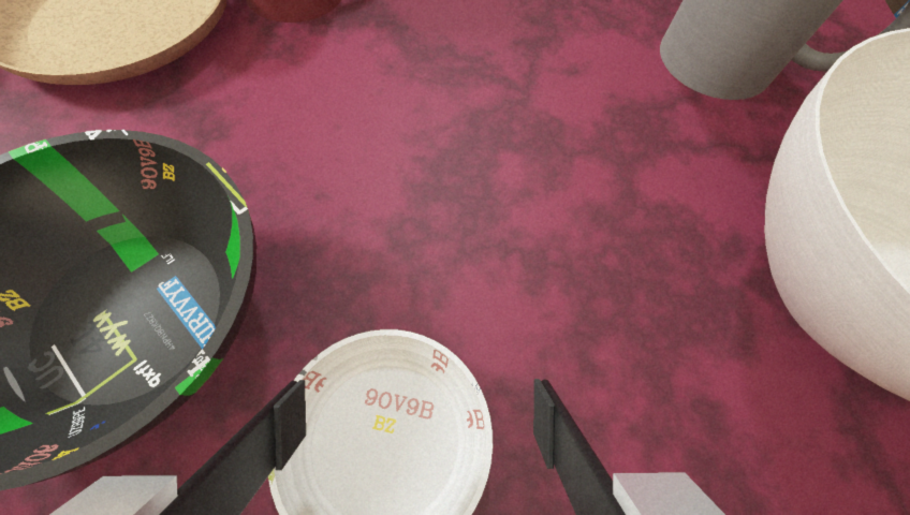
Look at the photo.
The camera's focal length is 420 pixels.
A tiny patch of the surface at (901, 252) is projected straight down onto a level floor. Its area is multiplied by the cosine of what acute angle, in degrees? 0 degrees
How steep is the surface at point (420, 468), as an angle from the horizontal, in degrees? 0 degrees
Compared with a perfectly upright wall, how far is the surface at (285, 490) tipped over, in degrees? 27 degrees
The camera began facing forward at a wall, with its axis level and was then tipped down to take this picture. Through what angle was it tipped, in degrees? 64 degrees
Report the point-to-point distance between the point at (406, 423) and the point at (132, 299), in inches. 5.3 inches
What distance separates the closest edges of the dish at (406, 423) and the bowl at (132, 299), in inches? 1.1 inches
